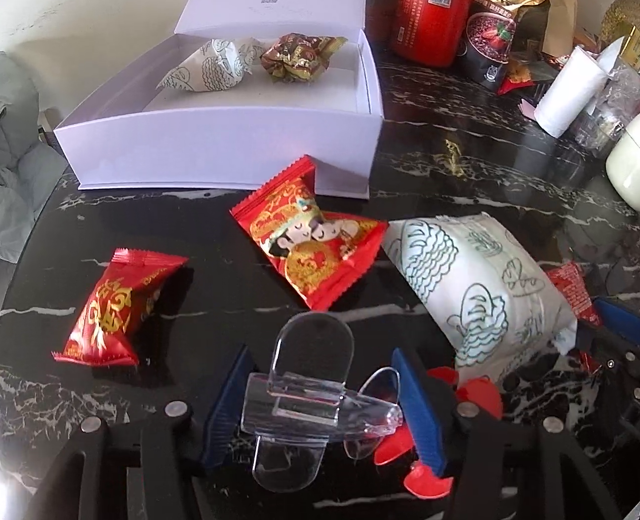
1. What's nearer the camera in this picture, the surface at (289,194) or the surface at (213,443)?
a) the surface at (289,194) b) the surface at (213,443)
b
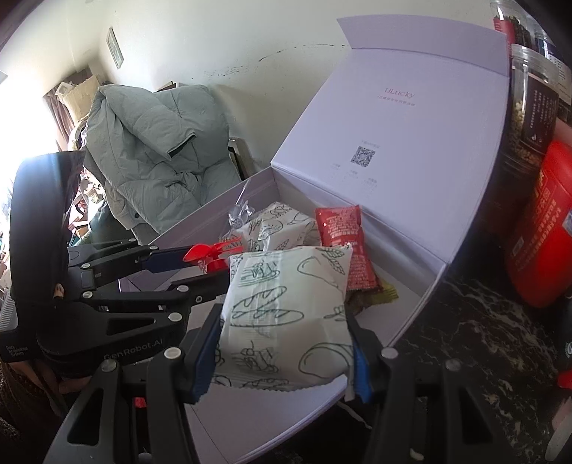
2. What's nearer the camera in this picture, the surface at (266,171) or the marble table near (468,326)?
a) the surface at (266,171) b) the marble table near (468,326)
b
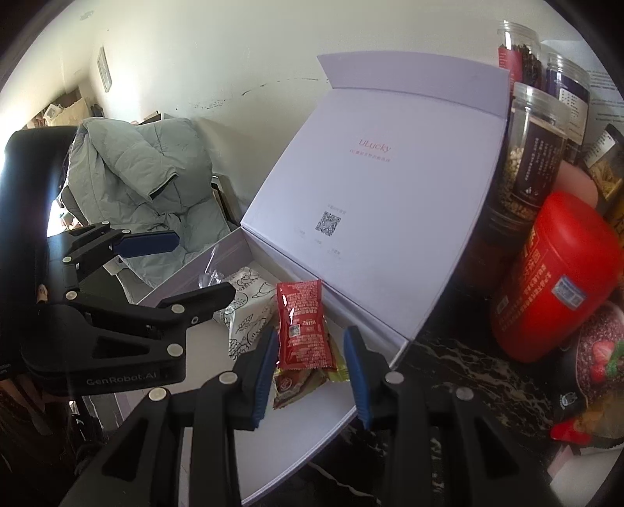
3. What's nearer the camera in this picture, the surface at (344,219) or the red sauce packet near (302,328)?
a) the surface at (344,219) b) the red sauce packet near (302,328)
b
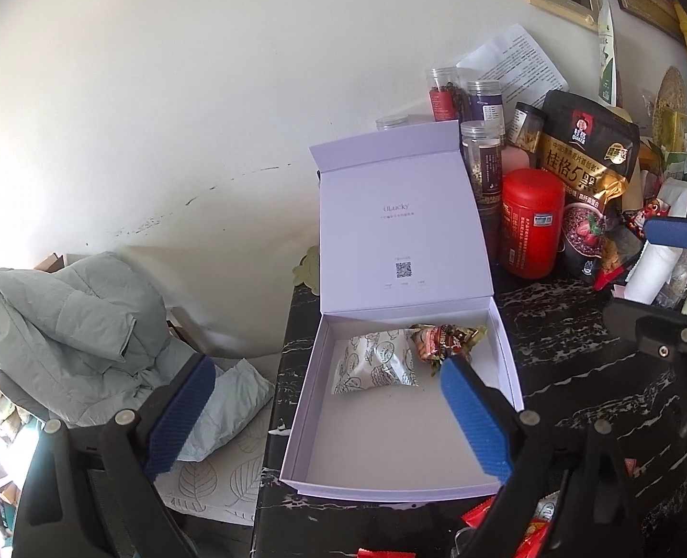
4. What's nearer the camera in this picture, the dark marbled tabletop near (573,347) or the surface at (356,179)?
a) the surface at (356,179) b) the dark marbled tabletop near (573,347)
b
